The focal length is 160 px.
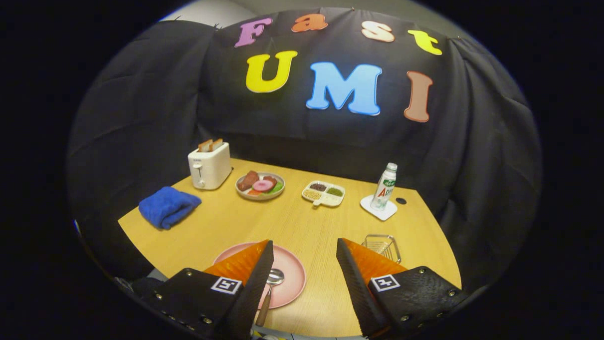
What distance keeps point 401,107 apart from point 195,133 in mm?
1264

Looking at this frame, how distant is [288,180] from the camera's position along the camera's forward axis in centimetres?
71.7

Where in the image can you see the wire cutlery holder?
[381, 246]

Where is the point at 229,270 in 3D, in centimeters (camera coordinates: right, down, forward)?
(-4.8, 7.4, 7.9)

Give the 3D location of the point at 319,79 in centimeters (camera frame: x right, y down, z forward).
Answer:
(8.1, -49.1, 66.0)

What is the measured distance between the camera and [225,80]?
761 mm

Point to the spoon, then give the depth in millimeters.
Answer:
(271,290), 225 millimeters

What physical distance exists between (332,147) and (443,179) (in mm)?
671

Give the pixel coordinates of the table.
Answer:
[302, 225]

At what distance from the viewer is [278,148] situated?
88.1cm

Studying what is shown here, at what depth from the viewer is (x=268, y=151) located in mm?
904

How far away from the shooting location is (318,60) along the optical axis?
2.004ft

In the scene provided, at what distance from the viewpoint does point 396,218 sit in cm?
47.5

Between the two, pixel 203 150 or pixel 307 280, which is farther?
pixel 203 150

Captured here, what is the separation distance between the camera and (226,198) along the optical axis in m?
0.528

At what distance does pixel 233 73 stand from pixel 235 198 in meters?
0.801

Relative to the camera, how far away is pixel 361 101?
656mm

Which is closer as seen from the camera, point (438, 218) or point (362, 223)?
point (362, 223)

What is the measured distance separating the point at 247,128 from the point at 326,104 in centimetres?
46.4

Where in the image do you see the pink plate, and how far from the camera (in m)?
[294,275], 0.264 m

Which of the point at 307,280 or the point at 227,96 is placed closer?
the point at 307,280
